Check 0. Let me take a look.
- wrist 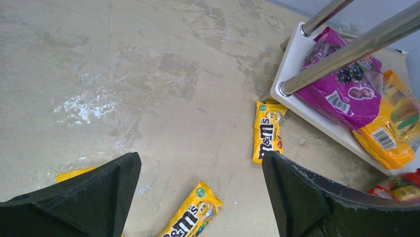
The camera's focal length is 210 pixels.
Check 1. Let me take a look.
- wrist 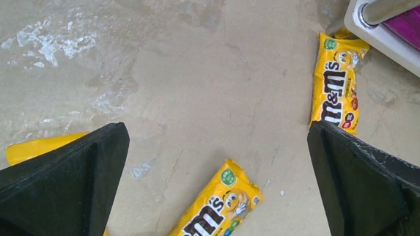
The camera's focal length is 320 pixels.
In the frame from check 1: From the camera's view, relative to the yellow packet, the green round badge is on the left.
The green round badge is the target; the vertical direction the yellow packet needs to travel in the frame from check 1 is down.
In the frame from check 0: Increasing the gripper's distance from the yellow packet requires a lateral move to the left.
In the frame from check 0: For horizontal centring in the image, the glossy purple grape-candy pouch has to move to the left.
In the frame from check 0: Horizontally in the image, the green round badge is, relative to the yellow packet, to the left.
